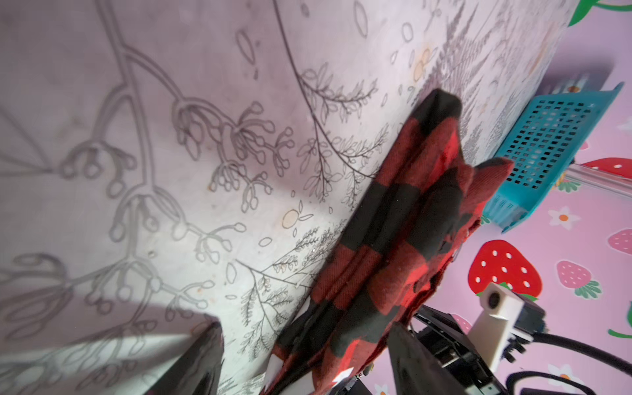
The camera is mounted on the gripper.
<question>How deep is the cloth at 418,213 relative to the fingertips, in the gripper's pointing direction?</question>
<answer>approximately 2 in</answer>
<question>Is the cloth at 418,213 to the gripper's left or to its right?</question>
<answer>right</answer>
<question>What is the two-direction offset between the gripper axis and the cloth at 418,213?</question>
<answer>right by 3 in, then up by 1 in</answer>
